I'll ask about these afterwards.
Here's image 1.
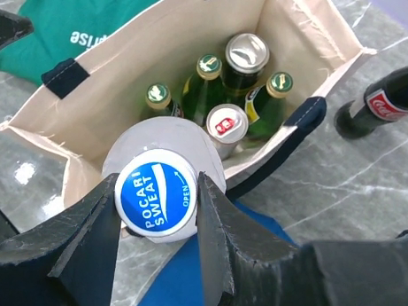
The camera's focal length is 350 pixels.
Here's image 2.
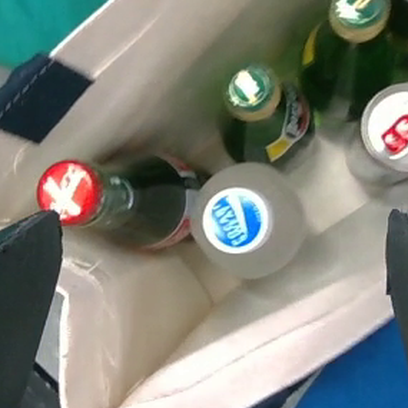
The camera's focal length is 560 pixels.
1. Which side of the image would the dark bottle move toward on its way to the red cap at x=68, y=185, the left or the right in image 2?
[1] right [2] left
[2]
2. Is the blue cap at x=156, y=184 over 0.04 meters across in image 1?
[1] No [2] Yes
[1]
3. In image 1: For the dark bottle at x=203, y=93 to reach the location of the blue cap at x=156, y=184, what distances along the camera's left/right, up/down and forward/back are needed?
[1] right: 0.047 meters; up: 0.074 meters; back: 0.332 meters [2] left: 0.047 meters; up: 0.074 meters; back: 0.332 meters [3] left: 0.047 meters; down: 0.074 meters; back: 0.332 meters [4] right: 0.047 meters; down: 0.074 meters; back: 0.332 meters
[3]
